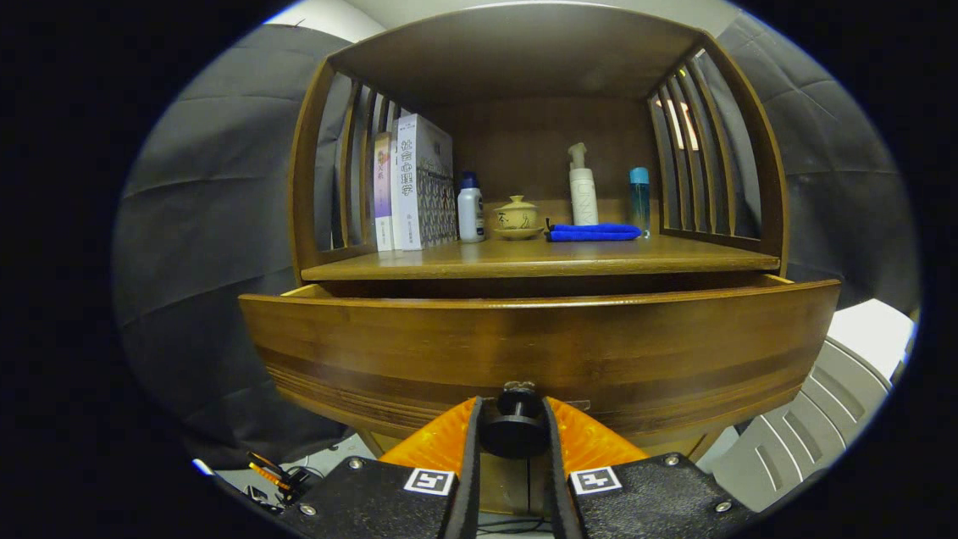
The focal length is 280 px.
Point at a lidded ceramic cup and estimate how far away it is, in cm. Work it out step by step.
Location: (516, 218)
Edges: (495, 217), (537, 217)
Size in the image = 537 - 495 = 42 px
Actual size: about 6.9 cm
Distance = focal length * actual size / size in the image = 280 * 6.9 / 42 = 46.0 cm
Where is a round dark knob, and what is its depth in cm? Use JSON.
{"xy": [513, 428], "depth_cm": 11.6}
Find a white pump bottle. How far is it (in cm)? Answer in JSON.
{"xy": [583, 188], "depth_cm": 44.1}
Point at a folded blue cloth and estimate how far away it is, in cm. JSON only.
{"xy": [595, 232], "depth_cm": 38.0}
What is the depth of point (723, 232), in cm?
29.2
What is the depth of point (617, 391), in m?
0.14
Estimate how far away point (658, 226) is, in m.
0.51
